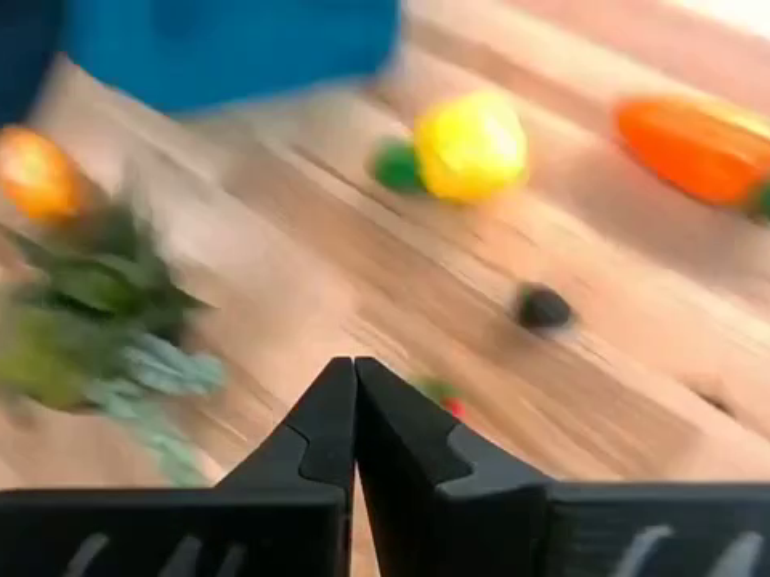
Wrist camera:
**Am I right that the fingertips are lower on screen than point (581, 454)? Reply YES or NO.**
NO.

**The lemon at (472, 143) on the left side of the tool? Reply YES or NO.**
NO.

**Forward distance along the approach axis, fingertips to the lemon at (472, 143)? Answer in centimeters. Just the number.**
16

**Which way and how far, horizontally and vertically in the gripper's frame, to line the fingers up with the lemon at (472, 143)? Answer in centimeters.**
7 right, 3 up

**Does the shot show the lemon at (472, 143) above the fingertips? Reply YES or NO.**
YES.

